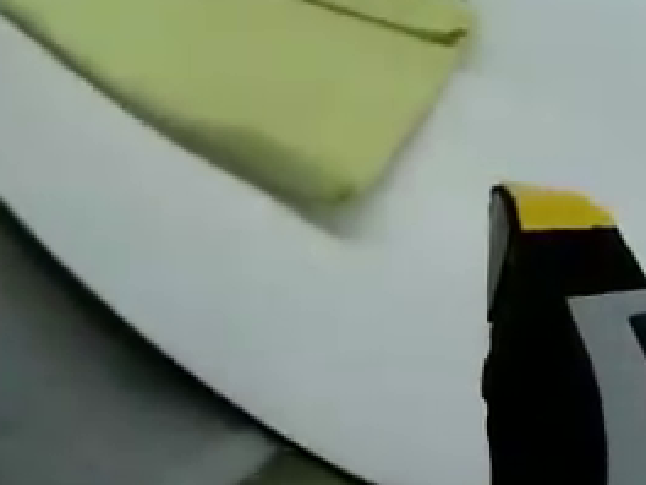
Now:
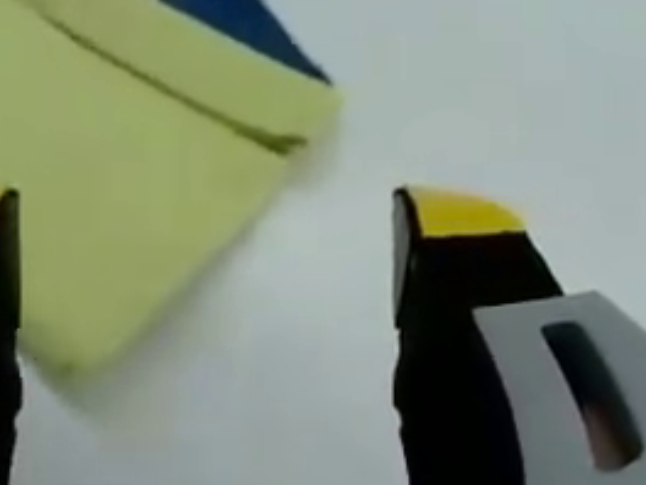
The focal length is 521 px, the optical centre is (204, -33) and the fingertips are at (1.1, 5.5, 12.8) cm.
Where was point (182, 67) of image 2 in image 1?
[370, 0]
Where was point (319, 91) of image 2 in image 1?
[464, 6]
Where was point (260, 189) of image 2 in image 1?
[442, 69]
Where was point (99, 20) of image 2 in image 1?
out of view
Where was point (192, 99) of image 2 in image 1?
[382, 20]
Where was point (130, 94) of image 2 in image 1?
[339, 22]
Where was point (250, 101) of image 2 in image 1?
[421, 16]
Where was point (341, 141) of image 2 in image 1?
[486, 40]
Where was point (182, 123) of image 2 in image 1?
[378, 37]
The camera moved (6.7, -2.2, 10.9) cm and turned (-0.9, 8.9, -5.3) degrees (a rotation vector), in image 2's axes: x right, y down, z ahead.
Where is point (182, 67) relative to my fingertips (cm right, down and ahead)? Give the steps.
Same point in image 1: (370, 0)
Lens distortion: too large to triangulate
Depth ≈ 23.8 cm
Right of the camera = (x - centre x) × depth / focal length = (182 - 204) × 23.8 / 521 = -1.0 cm
Down from the camera = (y - centre y) × depth / focal length = (67 - (-33)) × 23.8 / 521 = 4.6 cm
From the fingertips = (right, down, depth) - fingertips = (-1.0, 4.6, 23.8) - (1.1, 5.5, 12.8) = (-2.1, -0.9, 11.0) cm
Between the fingers? no
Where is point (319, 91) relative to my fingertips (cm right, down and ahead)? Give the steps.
Same point in image 1: (464, 6)
Lens distortion: large, but it mostly cancels out here
With the camera's turn undone = (464, 6) rotated by (0.9, -8.9, 5.3) degrees = (365, 14)
Disparity in y = 14 - 91 = -77 px
Pixels from centre = 14 - (-33) = 47 px
Depth = (focal length × move down - pixels from centre × move ahead) / disparity = (521 × (-2.2) - 47 × 10.9) / (-77) = (-1146.2 - 512.3) / (-77) = -1658.5 / (-77) = 21.5 cm
Right of the camera ≈ 4.9 cm
Down from the camera ≈ 5.3 cm
From the fingertips = (right, down, depth) - fingertips = (4.9, 5.3, 21.5) - (1.1, 5.5, 12.8) = (3.8, -0.2, 8.7) cm
Between the fingers? no
